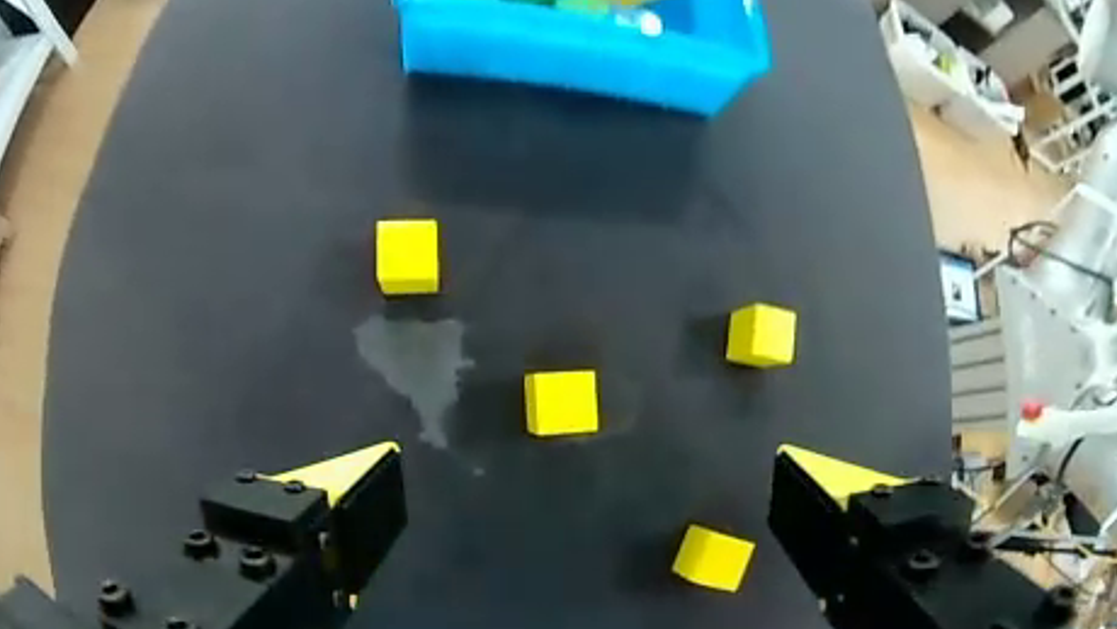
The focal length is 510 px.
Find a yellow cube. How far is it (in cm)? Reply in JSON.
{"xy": [559, 397], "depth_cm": 24.1}
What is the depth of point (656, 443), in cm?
27.8
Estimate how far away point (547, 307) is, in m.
0.282
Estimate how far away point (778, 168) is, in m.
0.360
